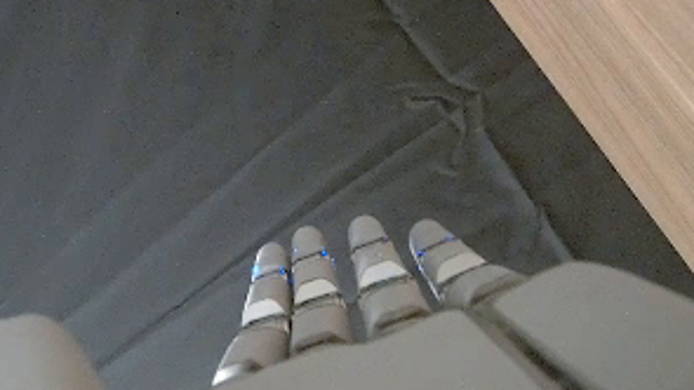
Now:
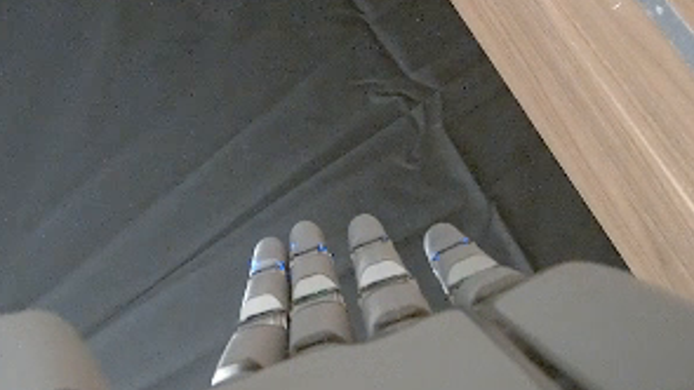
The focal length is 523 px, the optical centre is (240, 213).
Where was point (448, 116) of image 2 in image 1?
[490, 119]
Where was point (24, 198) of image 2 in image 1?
[54, 215]
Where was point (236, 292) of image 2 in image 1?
hidden
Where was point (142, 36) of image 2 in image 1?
[169, 49]
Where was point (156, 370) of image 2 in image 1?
[188, 388]
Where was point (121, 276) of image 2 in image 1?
[151, 292]
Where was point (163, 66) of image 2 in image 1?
[191, 78]
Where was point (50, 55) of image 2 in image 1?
[78, 71]
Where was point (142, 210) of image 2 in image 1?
[172, 224]
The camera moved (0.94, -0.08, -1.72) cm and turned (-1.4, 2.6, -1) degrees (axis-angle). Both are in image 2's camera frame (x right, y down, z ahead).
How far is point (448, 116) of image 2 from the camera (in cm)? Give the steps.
Match in image 1: (490, 119)
Lens distortion: small, but non-square pixels can throw off triangulation
Estimated depth: about 55.4 cm
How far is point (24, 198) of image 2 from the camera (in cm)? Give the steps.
Match in image 1: (54, 215)
Lens distortion: small
Without the rotation = (54, 215) rotated by (1.4, -2.6, 1) degrees = (27, 199)
Parallax in x = 27 - 24 = 3 px, too small to triangulate
Estimated depth: about 74.8 cm
